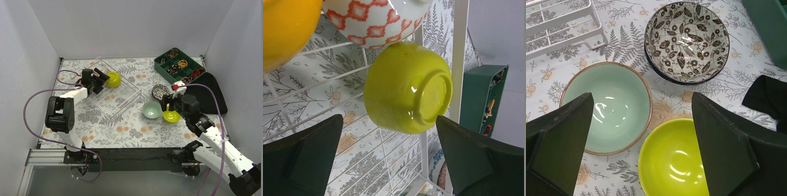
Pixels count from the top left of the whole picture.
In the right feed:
**how far from the dark patterned bowl at pixel (687, 41) are the gripper tips right now**
212 millimetres

**Say whether the mint bowl at pixel (608, 106) is left of the gripper. Reply YES or NO.**
YES

**In gripper-forward terms, how far away is the mint bowl at pixel (608, 106) from the tips?**
84 millimetres

